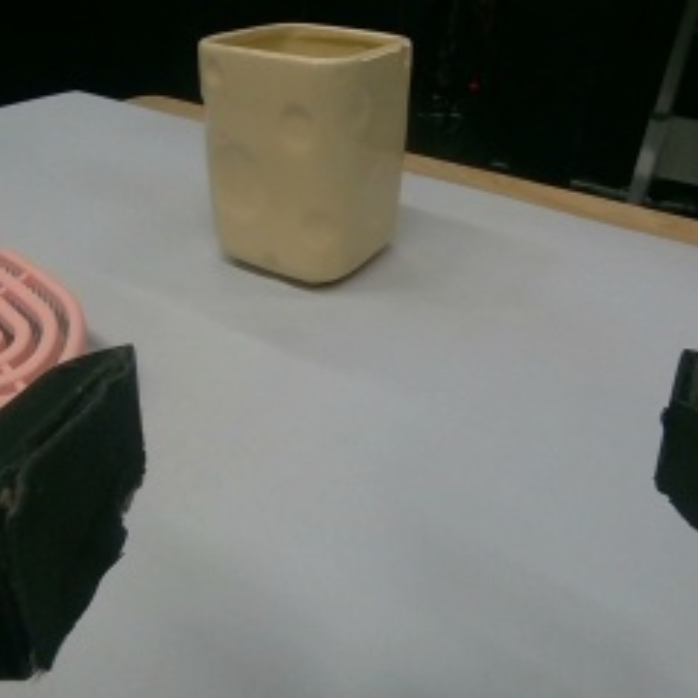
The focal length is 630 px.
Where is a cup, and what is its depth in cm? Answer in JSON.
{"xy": [303, 82], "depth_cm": 26.4}
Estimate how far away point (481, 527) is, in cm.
20.2
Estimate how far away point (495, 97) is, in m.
1.837
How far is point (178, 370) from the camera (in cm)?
26.6
